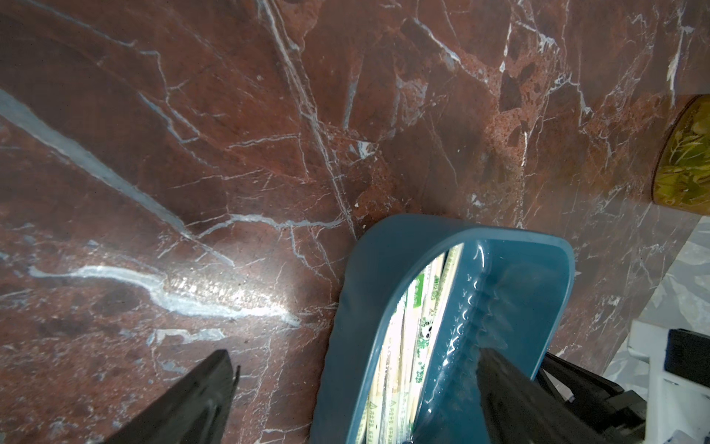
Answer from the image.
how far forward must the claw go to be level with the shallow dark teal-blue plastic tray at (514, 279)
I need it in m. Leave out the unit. 0.102
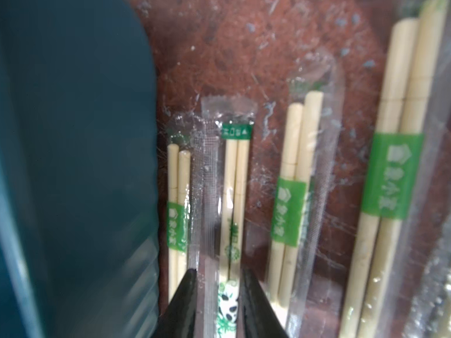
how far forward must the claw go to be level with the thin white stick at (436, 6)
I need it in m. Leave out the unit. 0.005
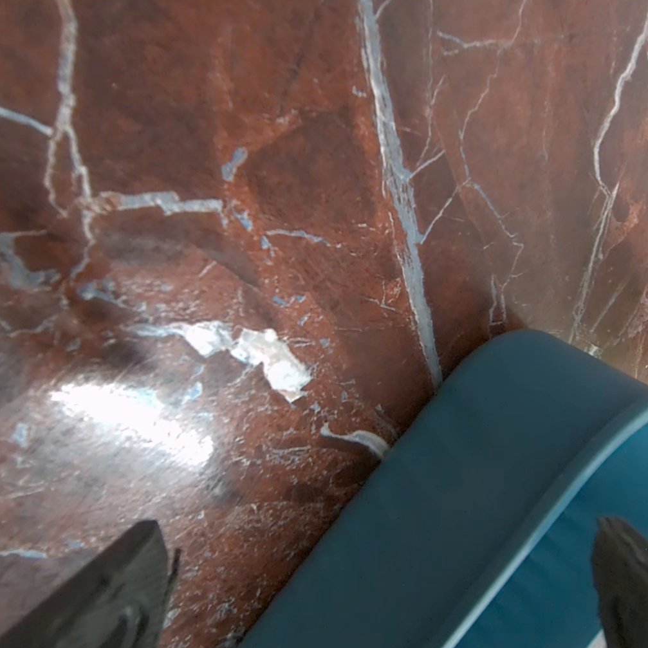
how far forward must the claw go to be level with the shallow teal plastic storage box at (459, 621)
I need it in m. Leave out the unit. 0.009
